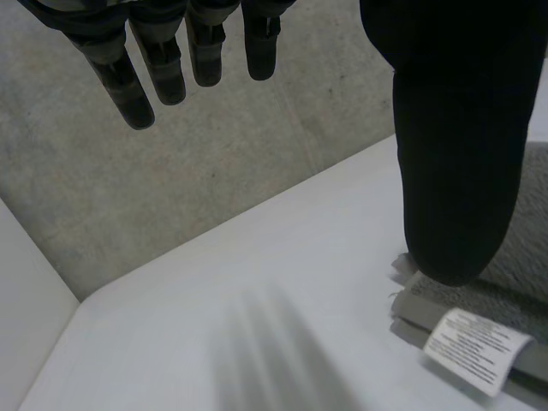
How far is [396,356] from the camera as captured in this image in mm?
241

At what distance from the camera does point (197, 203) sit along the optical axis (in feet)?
2.317

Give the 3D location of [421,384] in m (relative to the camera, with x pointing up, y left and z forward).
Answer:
(-0.114, -0.095, 0.215)

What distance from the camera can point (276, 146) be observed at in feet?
2.379

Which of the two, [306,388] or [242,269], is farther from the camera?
[242,269]

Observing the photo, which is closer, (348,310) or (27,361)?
(348,310)

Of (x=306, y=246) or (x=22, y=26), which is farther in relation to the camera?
(x=22, y=26)

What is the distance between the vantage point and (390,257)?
13.96 inches

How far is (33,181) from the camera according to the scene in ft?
2.032

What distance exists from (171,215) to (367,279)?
47.9 cm

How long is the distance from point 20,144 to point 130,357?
45.9 centimetres

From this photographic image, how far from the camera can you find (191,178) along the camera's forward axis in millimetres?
692

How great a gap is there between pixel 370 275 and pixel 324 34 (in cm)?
56.1

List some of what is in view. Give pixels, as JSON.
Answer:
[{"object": "grey fluffy towel", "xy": [504, 296]}, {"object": "white sewn-in tag", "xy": [473, 349]}]

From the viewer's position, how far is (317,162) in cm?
75.7

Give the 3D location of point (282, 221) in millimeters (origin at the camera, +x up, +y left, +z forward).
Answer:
(-22, -14, 578)

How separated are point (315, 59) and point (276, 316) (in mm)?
564

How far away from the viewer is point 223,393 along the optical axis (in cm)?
28.0
